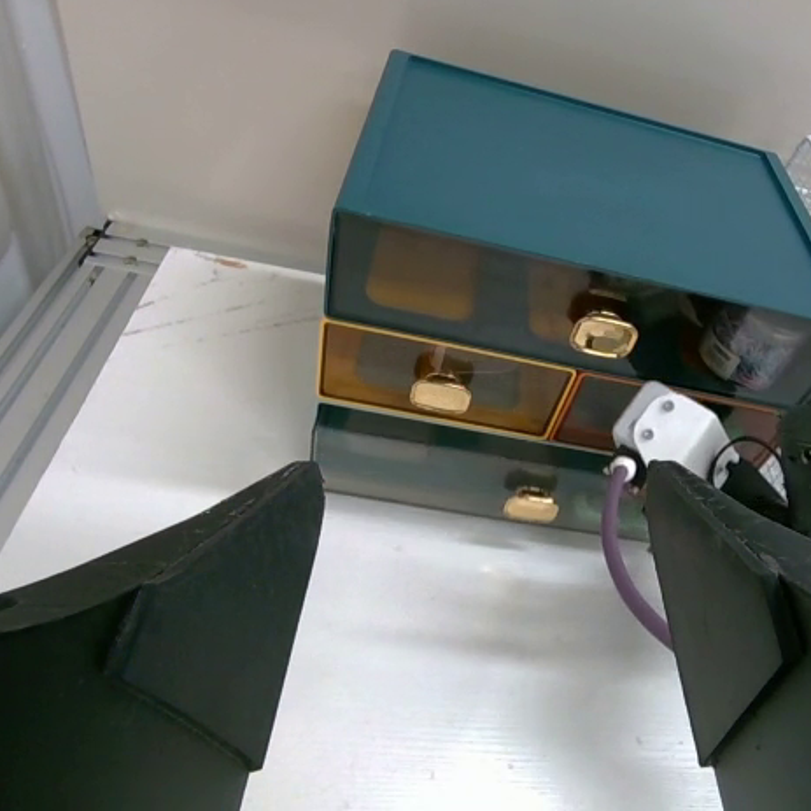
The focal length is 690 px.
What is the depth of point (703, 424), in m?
0.375
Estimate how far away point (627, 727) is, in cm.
44.7
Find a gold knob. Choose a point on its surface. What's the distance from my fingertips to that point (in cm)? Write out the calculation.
Where the fingertips would meet: pixel (478, 475), depth ≈ 14.9 cm
Gold knob: pixel (529, 505), depth ≈ 50.1 cm
Ahead = object depth - fingertip depth = 50.1 - 14.9 = 35.2 cm
Right of the fingertips ≈ 2.3 cm
Down from the fingertips ≈ 6.0 cm
Straight-line distance = √(ahead² + right² + down²) = √(35.2² + 2.3² + 6.0²) = 35.8 cm
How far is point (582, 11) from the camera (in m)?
0.537
